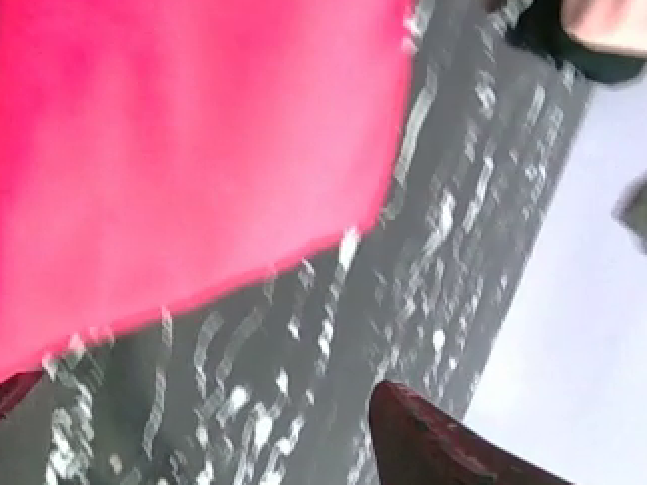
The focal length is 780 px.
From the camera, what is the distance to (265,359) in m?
0.383

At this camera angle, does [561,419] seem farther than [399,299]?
Yes

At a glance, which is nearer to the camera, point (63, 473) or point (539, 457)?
point (63, 473)

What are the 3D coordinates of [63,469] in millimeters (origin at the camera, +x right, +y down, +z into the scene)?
(-97, 85, 277)

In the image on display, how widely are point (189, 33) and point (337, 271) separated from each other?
223 mm

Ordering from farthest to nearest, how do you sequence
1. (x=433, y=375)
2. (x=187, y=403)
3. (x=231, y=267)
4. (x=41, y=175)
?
1. (x=433, y=375)
2. (x=187, y=403)
3. (x=231, y=267)
4. (x=41, y=175)

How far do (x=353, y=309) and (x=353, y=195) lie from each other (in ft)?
0.485

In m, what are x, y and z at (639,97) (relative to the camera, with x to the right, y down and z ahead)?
(0.275, -0.126, 0.734)

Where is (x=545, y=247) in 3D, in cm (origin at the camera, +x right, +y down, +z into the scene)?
(21.3, 0.6, 79.0)

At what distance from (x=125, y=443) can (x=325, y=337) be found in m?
0.154

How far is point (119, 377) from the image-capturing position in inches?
11.25

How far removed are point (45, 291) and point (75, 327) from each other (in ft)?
0.066

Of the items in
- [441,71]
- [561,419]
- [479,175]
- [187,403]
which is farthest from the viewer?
[561,419]

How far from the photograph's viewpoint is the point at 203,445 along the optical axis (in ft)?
1.200

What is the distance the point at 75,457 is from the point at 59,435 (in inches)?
0.70

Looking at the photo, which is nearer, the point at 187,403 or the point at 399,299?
the point at 187,403

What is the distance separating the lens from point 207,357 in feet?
1.098

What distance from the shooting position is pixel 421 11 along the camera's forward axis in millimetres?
375

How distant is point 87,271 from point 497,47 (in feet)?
1.108

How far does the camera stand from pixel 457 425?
120 mm

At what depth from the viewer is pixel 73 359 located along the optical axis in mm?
259

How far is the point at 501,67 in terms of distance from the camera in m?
0.495

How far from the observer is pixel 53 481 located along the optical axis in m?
0.275
